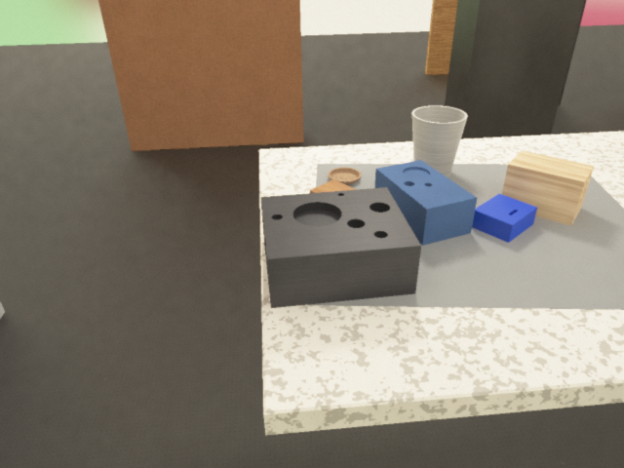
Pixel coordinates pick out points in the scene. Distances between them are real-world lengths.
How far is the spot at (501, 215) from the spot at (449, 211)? 2.8 inches.
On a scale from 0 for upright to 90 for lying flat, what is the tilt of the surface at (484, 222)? 0 deg.
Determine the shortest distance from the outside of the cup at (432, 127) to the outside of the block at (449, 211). 1.5 inches.
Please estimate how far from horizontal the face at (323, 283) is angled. 90 deg.
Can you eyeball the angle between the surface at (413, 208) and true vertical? 0 deg.
